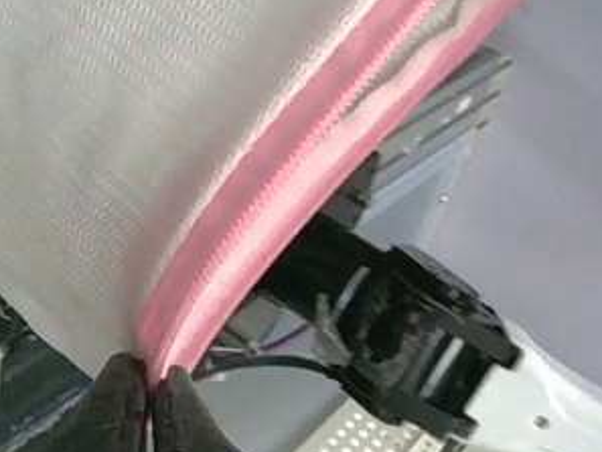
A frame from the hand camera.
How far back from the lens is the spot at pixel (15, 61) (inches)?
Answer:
Roughly 5.1 in.
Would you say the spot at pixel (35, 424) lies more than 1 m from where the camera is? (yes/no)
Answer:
no
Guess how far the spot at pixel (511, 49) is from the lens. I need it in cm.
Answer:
Depth: 74.3 cm.
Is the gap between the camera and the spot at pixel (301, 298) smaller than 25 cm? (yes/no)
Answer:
no
